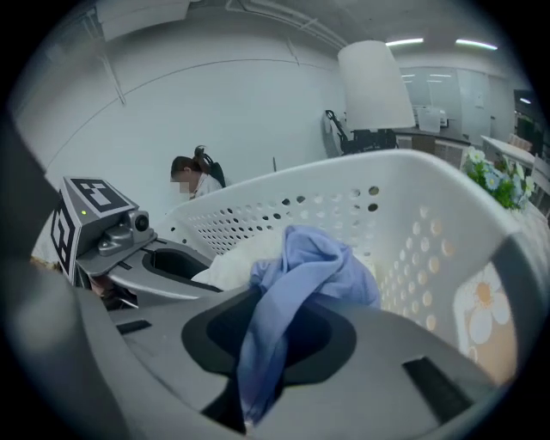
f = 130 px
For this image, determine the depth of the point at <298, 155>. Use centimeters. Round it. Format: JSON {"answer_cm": 185}
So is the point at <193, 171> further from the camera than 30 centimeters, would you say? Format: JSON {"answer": true}
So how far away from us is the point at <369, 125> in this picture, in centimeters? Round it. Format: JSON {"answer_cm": 18}
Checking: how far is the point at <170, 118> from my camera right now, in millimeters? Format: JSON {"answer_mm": 818}
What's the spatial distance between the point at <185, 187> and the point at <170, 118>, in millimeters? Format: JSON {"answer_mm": 800}
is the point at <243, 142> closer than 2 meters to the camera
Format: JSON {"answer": true}
